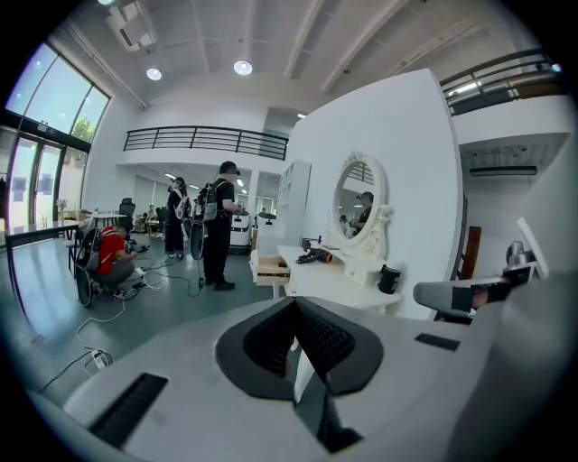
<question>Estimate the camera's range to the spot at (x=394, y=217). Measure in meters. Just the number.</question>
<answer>0.64</answer>
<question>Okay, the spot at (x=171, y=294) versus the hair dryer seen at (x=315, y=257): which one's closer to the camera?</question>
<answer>hair dryer seen at (x=315, y=257)</answer>
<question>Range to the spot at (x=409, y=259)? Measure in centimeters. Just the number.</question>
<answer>53</answer>
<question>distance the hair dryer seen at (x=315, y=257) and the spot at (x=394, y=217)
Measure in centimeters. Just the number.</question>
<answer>54</answer>
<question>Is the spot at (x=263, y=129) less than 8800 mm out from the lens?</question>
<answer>Yes.</answer>
